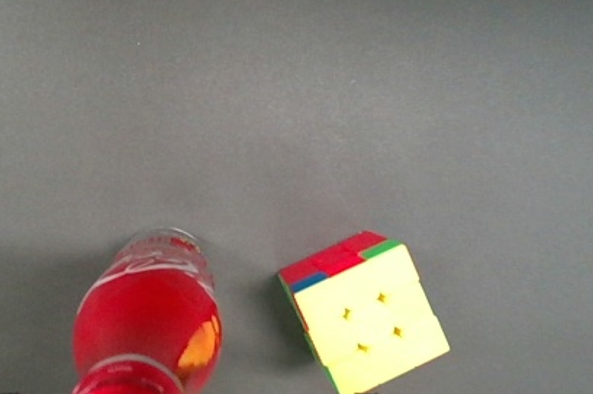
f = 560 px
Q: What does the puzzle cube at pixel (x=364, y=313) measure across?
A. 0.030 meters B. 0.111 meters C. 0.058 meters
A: C
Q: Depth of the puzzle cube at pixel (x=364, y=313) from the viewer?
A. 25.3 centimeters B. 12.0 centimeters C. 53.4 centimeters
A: A
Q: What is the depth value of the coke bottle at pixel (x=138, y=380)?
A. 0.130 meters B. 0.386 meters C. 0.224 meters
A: A
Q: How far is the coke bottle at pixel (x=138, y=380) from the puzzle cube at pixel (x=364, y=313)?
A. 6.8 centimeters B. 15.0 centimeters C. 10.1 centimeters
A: B
